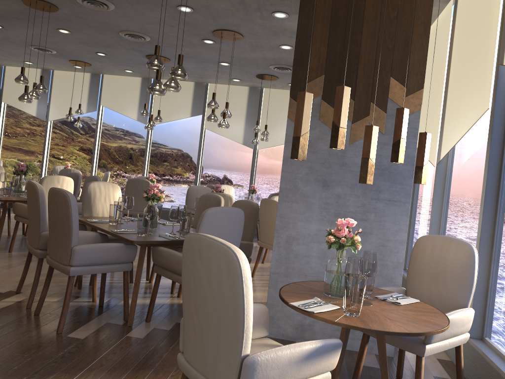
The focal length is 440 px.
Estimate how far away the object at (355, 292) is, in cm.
199.4
